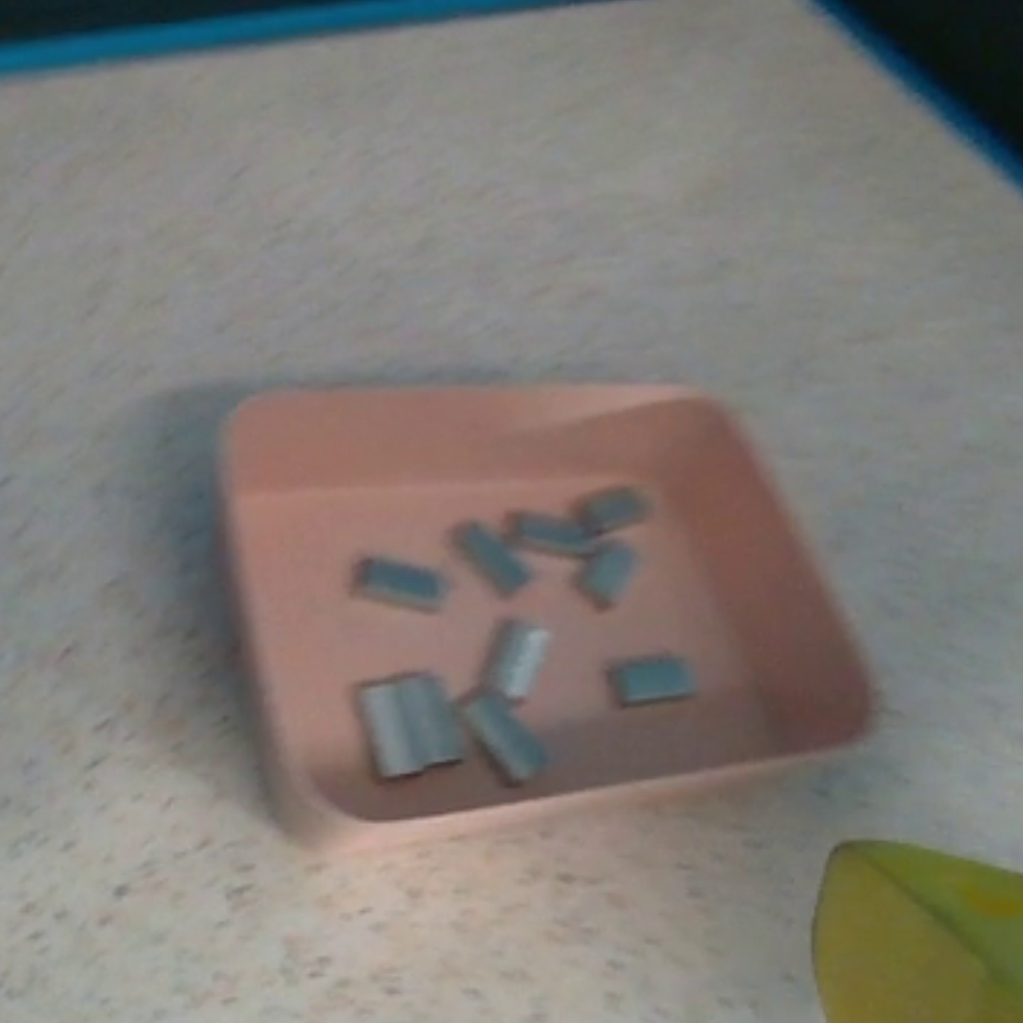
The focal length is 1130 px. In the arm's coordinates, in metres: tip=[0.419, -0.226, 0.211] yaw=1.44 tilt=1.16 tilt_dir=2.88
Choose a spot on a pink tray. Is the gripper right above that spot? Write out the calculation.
Pink tray: pixel (337, 473)
Where the gripper would land: below the picture
Offset right in the picture ≈ 0.043 m
Offset up in the picture ≈ 0.198 m
Picture right, in the arm's axes = (cos(yaw), sin(yaw)) = (cos(1.44), sin(1.44)) = (0.130, 0.991)
Picture up, in the arm's axes = (-sin(yaw), cos(yaw)) = (-0.991, 0.130)
Move = offset right × picture right + offset up × picture up = 0.043 × (0.130, 0.991) + 0.198 × (-0.991, 0.130) = (-0.191, 0.068) m
Goal = tip + move = (0.419, -0.226) + (-0.191, 0.068) = (0.228, -0.158) m
Length of the move = √((-0.191)² + 0.068²) = 0.203 m
Lined up (within 0.02 m)? 0.203 ≥ 0.02, so no
